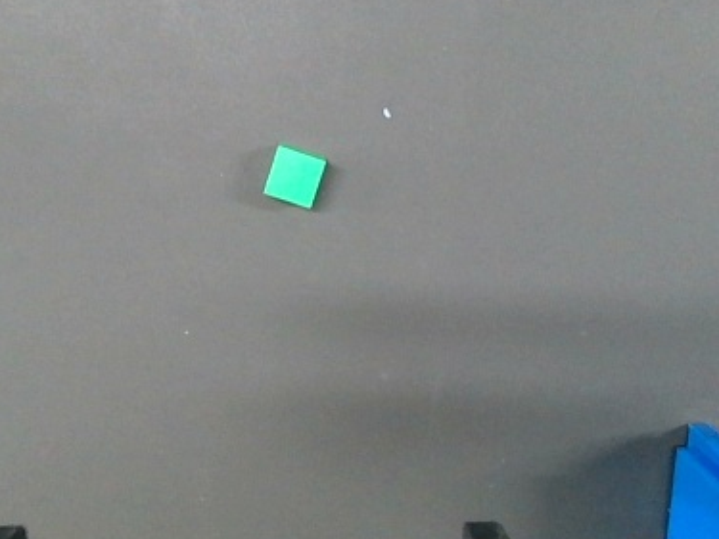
What depth does the camera see the spot at (650, 493) at? A rough figure will do.
Answer:
Somewhere near 62 centimeters.
How far into the scene is the spot at (520, 373), counting from the camera? A rough figure will do.
Answer:
Maybe 60 centimeters.
what is distance of the spot at (14, 33) to the camera
A rough figure will do.
Answer:
52 centimeters from the camera.
How far is the spot at (303, 238) from me, looking through this camera? A rough figure will do.
Answer:
I'd estimate 56 centimeters.
